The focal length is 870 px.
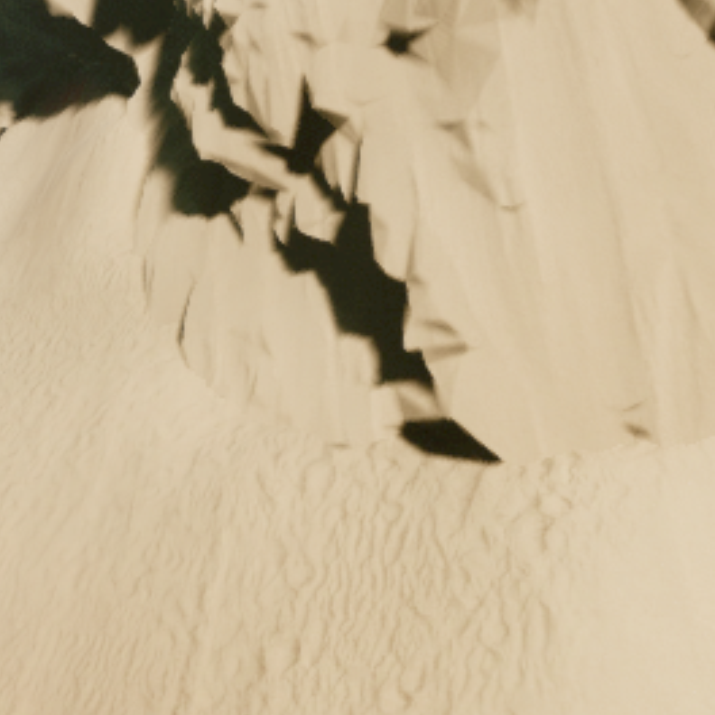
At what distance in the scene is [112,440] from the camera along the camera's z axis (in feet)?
53.5

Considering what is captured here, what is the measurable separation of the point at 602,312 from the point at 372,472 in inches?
157

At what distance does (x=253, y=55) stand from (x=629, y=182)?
7578mm

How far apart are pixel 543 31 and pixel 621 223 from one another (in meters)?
3.05

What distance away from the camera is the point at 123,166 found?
75.0ft

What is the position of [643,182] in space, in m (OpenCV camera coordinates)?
(4.05, -2.68, 13.91)

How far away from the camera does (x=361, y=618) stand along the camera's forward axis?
12.3 m

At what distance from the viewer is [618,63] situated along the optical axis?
1376 cm

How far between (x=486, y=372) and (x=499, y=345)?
1.42ft

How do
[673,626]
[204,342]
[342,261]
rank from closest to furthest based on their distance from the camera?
[673,626] → [342,261] → [204,342]

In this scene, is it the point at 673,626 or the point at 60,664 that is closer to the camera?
the point at 673,626

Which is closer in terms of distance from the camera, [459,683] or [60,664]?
[459,683]

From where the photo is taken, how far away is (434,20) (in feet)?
48.3

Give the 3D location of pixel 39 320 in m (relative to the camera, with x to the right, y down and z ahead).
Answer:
(-7.91, -0.89, 20.49)

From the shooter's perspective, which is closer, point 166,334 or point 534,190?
point 534,190

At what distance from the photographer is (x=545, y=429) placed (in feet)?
42.2

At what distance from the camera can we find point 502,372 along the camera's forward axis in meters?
13.0

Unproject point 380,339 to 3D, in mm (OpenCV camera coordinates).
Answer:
(262, -353, 14805)

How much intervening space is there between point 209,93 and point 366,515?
34.1 feet

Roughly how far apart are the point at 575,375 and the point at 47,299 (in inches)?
526

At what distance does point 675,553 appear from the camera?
11.7 m

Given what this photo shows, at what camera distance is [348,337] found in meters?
15.4

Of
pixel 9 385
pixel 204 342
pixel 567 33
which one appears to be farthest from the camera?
pixel 9 385
